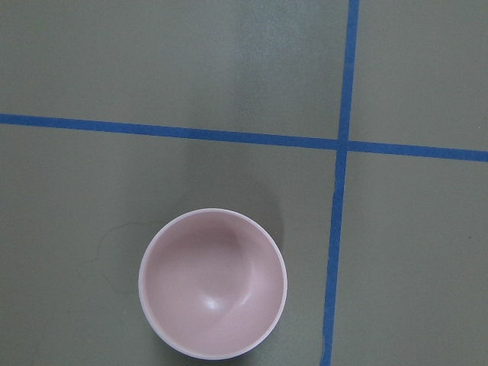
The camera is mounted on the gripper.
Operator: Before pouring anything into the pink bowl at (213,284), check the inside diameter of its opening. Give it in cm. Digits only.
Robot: 11.5
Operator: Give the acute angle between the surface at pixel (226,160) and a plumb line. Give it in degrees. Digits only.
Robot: 90
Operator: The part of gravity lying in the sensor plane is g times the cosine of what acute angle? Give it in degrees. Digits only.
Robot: 87
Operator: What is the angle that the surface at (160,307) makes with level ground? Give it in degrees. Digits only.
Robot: 73
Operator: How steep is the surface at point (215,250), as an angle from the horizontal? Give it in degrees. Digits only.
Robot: 6
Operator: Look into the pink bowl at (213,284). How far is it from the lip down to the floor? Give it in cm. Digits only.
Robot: 6.1
